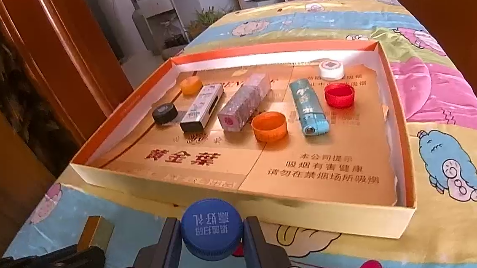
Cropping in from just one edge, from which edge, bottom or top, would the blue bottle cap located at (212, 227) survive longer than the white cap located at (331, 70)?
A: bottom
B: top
B: top
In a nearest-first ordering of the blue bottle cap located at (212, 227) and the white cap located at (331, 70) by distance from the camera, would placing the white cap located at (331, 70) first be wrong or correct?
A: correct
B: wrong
B: wrong
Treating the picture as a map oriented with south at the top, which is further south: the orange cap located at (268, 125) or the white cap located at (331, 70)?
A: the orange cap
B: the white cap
B: the white cap
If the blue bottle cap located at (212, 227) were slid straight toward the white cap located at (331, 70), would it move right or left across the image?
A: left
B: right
B: right
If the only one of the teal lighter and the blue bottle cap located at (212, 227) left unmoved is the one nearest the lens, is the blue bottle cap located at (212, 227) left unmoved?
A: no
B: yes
B: yes
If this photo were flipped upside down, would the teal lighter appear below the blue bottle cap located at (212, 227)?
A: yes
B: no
A: yes
